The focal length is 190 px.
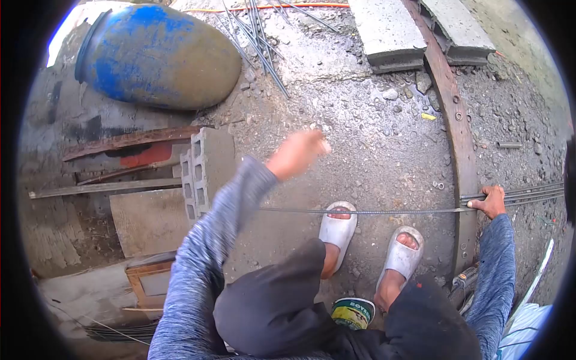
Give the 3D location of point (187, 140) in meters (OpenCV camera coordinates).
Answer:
(-0.589, -0.218, 0.838)

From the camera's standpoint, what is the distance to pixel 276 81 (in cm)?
71.8

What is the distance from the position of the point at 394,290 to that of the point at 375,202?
0.293 meters

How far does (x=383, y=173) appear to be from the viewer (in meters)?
0.563

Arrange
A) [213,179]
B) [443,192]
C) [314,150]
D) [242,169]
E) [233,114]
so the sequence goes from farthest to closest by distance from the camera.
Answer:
[233,114], [213,179], [443,192], [314,150], [242,169]

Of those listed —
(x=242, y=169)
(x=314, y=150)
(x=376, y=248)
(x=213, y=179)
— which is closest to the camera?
(x=242, y=169)

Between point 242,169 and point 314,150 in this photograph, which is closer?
point 242,169

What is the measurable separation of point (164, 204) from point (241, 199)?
835 mm

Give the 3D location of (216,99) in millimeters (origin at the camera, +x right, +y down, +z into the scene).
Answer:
(-425, -423, 830)

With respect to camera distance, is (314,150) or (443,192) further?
(443,192)

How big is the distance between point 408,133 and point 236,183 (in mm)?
530

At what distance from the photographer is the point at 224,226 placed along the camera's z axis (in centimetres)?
30.3

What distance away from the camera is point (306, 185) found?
70.1 centimetres

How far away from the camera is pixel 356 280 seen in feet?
1.962

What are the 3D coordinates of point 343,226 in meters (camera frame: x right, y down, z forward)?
(0.147, 0.147, 0.572)

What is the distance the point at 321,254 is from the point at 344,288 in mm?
372

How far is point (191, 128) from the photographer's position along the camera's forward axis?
32.00 inches

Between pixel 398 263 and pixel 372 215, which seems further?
pixel 372 215

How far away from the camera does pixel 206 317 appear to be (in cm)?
17.5

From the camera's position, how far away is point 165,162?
0.815m

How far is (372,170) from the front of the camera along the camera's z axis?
0.580 meters

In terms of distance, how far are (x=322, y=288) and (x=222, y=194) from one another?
2.035 ft

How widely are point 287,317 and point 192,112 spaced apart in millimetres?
1242
